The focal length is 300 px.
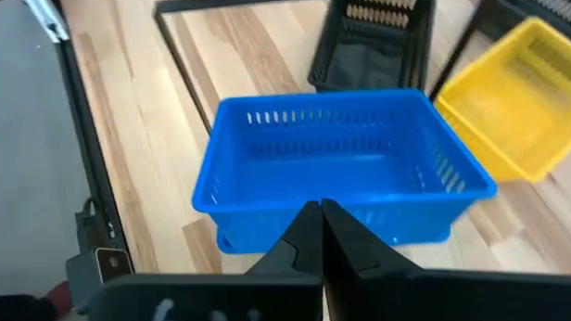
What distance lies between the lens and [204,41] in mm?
384

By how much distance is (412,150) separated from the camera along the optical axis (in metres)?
0.250

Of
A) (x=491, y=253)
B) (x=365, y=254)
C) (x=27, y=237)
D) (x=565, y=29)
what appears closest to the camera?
(x=365, y=254)

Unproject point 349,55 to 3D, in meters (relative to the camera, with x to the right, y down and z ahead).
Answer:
(0.079, -0.130, 0.370)

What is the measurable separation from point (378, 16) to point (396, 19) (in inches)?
0.84

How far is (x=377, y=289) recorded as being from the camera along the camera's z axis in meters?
0.052

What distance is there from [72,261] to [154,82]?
0.215 meters

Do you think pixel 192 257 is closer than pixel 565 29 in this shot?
Yes

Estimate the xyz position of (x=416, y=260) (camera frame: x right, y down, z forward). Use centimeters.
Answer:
(12.3, 9.4, 28.1)

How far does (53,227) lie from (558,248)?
135.0 cm

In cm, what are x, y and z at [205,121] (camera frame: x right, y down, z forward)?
(-9.1, -4.4, 34.1)

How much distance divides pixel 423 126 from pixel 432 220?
0.081 meters

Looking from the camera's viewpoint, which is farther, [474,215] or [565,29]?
[565,29]

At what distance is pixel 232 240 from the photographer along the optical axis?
20.9cm

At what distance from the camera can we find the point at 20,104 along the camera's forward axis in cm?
122.9

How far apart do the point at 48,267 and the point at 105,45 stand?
99.8 centimetres

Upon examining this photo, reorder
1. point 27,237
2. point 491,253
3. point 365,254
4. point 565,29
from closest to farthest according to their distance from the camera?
1. point 365,254
2. point 491,253
3. point 565,29
4. point 27,237

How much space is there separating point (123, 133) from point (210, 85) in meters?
0.112

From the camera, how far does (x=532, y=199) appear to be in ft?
0.995

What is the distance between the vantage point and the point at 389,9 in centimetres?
35.9

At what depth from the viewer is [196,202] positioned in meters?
0.176

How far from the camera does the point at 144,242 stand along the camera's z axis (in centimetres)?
29.3

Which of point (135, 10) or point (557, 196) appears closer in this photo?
point (557, 196)
